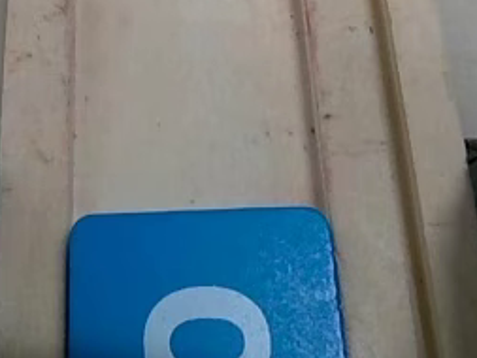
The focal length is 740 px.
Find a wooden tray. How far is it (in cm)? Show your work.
Location: (225, 42)
Opposite edges: (2, 131), (459, 131)
Apparent span = 459 - 2 = 457 px
Real span ≈ 6.4 cm
Depth = focal length × real span / apparent span = 740 × 6.4 / 457 = 10.4 cm
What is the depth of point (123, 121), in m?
0.107
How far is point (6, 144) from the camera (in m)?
0.102
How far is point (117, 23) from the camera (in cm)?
11.3
